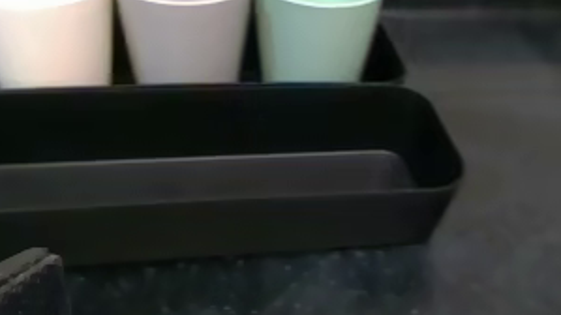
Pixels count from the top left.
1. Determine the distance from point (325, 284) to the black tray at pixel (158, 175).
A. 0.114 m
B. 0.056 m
A
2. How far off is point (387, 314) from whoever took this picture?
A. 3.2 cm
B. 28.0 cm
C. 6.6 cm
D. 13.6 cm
B
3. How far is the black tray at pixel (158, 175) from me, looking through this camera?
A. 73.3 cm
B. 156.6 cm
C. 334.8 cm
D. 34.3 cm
D
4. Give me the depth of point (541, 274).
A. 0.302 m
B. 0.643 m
A
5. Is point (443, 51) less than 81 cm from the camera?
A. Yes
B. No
A
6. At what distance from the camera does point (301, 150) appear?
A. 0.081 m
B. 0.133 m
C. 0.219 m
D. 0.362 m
D
